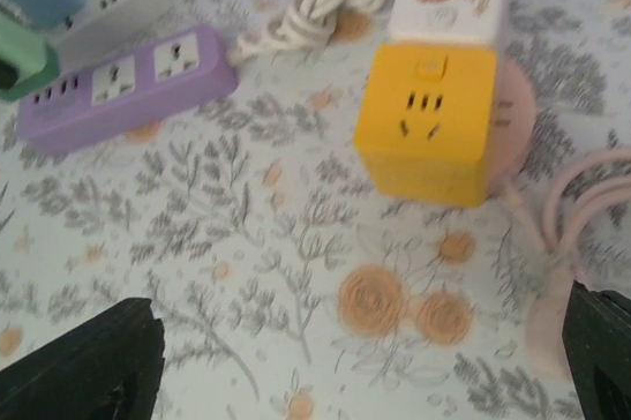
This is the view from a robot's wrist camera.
Lining the jaws up with the green plug requires a translation of 7.9 inches left and 0.3 inches up.
The separation between the fingertips and the yellow cube measures 5.6 inches.
In the pointing direction, the distance still to close between the jaws and the green plug is 7.6 inches.
